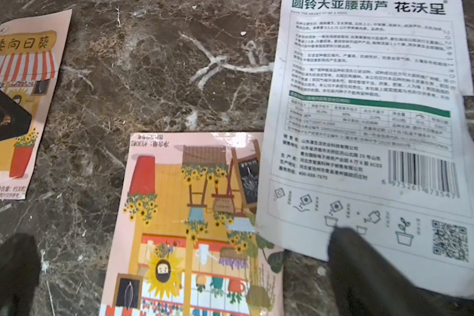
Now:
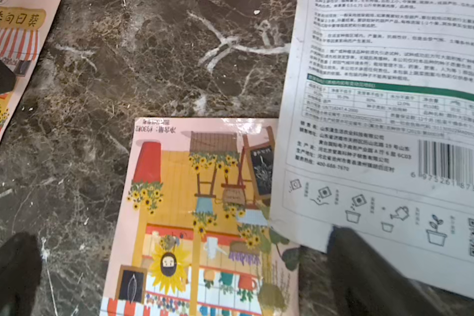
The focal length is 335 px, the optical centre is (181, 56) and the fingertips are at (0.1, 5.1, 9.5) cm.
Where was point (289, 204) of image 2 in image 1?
[274, 211]
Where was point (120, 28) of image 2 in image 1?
[115, 48]
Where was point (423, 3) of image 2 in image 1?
[391, 26]
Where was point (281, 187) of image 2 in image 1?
[267, 196]
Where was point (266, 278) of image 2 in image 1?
[253, 281]
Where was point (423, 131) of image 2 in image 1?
[392, 142]
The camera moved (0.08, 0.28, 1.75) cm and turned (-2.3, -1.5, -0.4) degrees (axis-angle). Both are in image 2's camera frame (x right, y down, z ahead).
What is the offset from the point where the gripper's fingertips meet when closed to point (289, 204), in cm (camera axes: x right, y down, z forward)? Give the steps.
In image 1: (274, 211)
Lens distortion: small
With the camera's turn undone = (274, 211) rotated by (2.3, 1.5, 0.4) degrees = (281, 197)
Shift in x = 281 - 289 = -8 px, too small to triangulate
Depth by eye ≈ 17.6 cm
Right of the camera ≈ 5.7 cm
Down from the camera ≈ 7.2 cm
From the fingertips = (right, down, depth) - fingertips = (5.7, 7.2, 17.6) - (0.1, 5.1, 9.5) = (5.6, 2.1, 8.1) cm
Would the fingertips close on that exact spot? no
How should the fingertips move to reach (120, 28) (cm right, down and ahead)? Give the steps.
In image 1: (115, 48)
Lens distortion: small
With the camera's turn undone = (115, 48) rotated by (2.3, 1.5, 0.4) degrees = (124, 34)
Shift in y = 34 - 28 = 6 px, too small to triangulate
Depth by eye ≈ 29.2 cm
Right of the camera ≈ -5.4 cm
Down from the camera ≈ -2.3 cm
From the fingertips = (right, down, depth) - fingertips = (-5.4, -2.3, 29.2) - (0.1, 5.1, 9.5) = (-5.5, -7.4, 19.7) cm
Would the fingertips close on that exact spot? no
